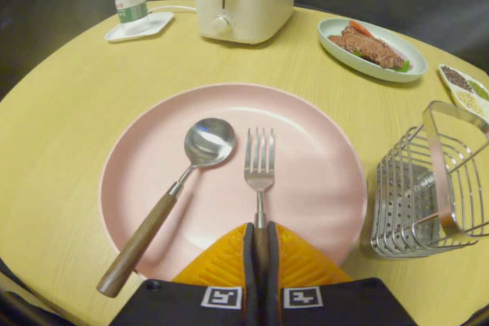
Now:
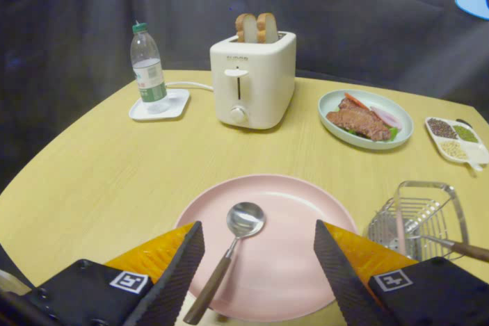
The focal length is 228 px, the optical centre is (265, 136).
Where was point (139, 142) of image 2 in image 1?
[108, 64]
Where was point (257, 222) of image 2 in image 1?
[225, 146]
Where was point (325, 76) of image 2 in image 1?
[328, 11]
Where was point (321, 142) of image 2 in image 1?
[319, 63]
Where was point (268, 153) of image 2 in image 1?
[252, 70]
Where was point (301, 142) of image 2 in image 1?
[294, 61]
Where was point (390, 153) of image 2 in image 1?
[400, 87]
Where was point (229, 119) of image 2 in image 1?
[210, 30]
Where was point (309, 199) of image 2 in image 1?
[297, 120]
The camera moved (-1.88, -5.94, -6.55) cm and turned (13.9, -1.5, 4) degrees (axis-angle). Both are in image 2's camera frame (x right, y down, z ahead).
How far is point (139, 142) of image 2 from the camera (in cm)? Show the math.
In image 1: (108, 64)
Lens distortion: too large to triangulate
Depth by eye ≈ 39.7 cm
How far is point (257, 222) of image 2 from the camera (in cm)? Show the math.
In image 1: (225, 146)
Lens distortion: too large to triangulate
Depth by eye ≈ 25.2 cm
